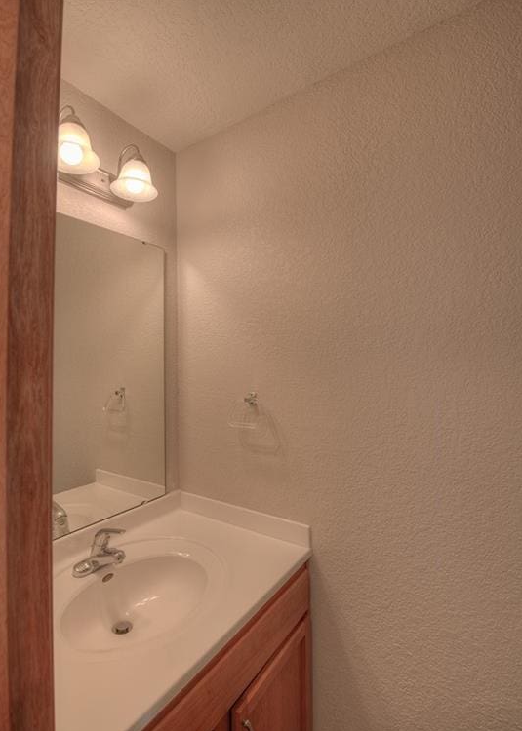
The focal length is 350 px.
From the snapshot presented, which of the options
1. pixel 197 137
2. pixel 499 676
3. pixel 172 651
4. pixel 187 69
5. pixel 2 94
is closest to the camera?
pixel 2 94

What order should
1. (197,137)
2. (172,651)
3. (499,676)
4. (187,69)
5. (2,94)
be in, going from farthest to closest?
(197,137) > (187,69) > (499,676) > (172,651) > (2,94)

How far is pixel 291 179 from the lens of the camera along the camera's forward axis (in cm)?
124

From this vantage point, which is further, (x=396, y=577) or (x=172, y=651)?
(x=396, y=577)

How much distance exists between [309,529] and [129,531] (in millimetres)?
688

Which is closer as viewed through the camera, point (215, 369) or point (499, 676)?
point (499, 676)

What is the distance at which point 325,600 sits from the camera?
1.17 metres

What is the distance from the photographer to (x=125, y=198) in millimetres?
1280

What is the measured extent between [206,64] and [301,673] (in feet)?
6.51

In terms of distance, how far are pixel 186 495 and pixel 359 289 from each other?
110 cm

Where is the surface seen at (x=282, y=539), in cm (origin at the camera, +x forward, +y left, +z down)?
(125, -8, 63)

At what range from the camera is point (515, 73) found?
0.90 m

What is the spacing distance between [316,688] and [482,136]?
1782 millimetres

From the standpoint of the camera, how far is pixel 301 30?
3.34 ft

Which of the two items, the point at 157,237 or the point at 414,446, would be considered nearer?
the point at 414,446

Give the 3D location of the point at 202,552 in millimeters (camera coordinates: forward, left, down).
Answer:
(1185, 200, 639)

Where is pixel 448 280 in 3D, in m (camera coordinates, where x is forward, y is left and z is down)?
(0.99, -0.53, -0.24)

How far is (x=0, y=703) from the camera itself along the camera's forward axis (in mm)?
325

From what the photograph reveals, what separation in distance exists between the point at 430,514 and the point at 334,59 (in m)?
1.43

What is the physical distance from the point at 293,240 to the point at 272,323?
30cm

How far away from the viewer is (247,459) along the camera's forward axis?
4.42 ft

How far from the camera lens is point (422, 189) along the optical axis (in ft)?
3.35

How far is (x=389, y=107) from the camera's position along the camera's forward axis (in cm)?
107
